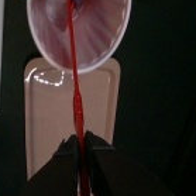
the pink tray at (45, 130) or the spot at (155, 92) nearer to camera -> the pink tray at (45, 130)
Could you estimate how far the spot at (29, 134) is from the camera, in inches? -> roughly 15 in
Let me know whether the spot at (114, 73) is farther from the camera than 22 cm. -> yes
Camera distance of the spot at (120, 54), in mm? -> roughly 399 mm
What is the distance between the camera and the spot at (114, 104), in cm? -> roughly 42 cm
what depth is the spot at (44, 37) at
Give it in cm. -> roughly 26 cm
